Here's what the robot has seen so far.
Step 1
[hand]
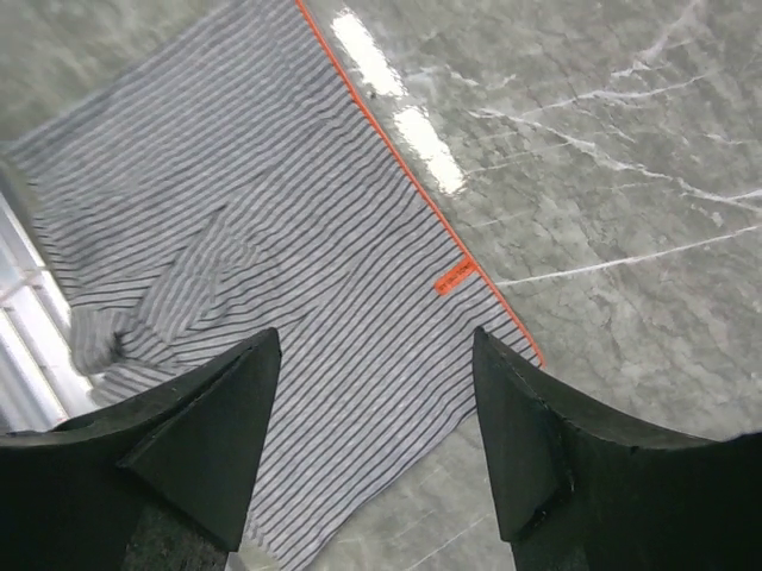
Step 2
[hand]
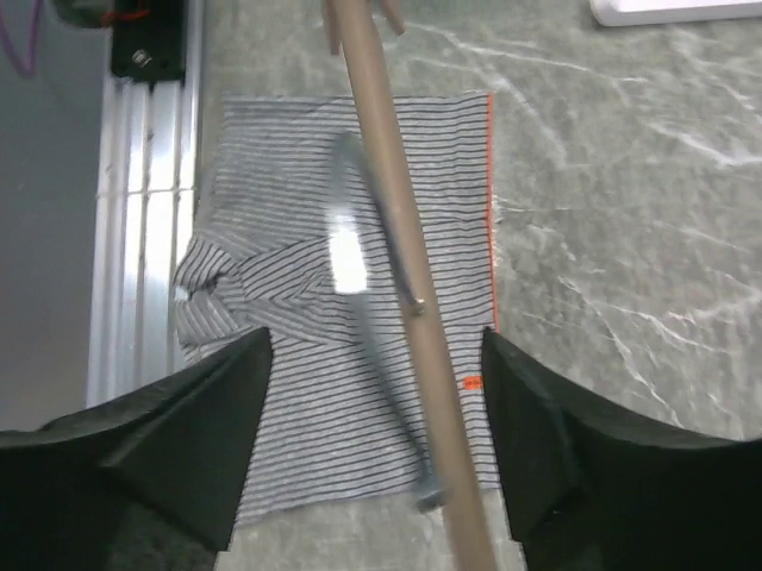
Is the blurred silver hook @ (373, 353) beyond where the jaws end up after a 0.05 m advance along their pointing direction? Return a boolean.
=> true
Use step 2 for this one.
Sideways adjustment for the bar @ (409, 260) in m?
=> Probably 0.010 m right.
